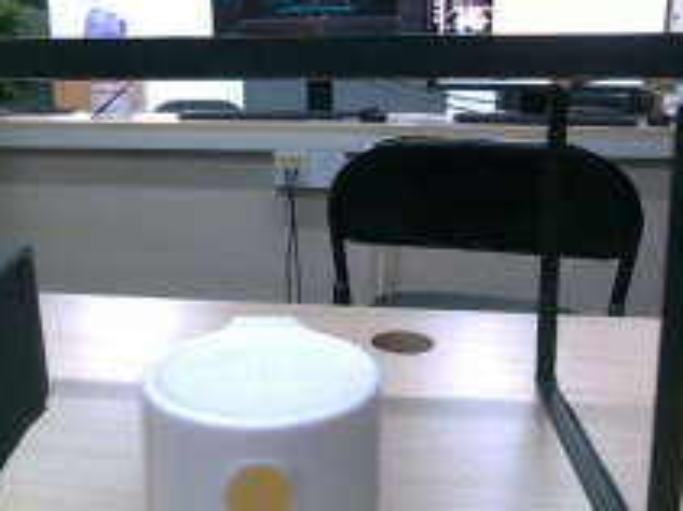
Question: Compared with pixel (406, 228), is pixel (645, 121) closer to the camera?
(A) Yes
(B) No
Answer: B

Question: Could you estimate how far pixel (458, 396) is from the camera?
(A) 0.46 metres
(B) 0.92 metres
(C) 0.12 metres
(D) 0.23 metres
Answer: A

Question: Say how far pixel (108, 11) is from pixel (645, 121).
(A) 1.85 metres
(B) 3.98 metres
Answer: B

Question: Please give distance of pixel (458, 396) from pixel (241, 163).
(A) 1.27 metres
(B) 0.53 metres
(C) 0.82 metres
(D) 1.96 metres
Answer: A

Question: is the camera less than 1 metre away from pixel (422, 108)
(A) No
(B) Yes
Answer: A

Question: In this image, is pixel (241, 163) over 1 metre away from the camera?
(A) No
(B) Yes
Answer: B

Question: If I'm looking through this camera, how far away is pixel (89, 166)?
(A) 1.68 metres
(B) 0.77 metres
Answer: A

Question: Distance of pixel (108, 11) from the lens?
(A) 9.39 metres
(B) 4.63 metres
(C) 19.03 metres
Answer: B

